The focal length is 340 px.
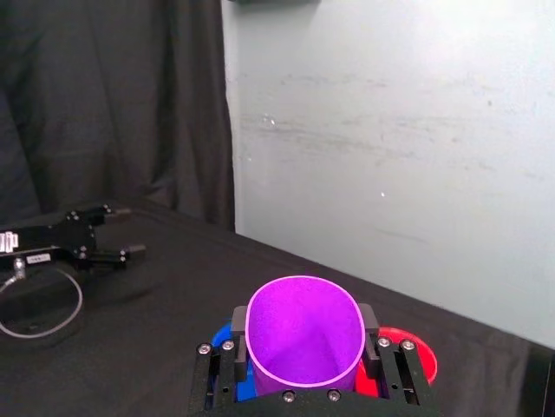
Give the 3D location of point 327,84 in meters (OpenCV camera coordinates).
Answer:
(0.106, -0.294, 0.776)

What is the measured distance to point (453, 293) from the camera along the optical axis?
0.736 meters

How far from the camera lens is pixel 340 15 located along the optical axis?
71.4 centimetres

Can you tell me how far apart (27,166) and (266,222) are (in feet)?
1.951

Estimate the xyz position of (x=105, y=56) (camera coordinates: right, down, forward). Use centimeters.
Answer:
(-39.7, -35.5, 76.5)

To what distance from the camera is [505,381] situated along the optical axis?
0.345m

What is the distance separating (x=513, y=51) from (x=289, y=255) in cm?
50.5

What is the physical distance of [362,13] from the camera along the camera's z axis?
68.8 cm

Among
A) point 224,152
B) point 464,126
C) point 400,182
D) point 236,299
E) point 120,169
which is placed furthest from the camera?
point 224,152

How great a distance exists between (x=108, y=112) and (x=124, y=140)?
73 millimetres

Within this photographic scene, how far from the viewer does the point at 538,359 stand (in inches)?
14.69

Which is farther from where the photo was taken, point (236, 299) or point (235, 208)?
point (235, 208)

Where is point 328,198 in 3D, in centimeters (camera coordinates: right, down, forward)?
(11.9, -3.9, 86.2)

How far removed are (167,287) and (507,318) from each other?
66.0cm

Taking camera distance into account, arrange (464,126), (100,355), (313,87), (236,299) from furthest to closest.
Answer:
1. (313,87)
2. (464,126)
3. (236,299)
4. (100,355)

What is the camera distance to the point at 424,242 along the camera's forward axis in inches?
29.29

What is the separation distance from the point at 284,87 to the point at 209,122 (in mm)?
232

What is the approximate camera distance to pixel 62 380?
344 mm

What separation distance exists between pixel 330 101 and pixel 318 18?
17.7 cm

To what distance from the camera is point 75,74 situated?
0.743 meters

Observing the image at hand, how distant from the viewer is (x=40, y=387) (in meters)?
0.336

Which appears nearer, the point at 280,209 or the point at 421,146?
the point at 421,146
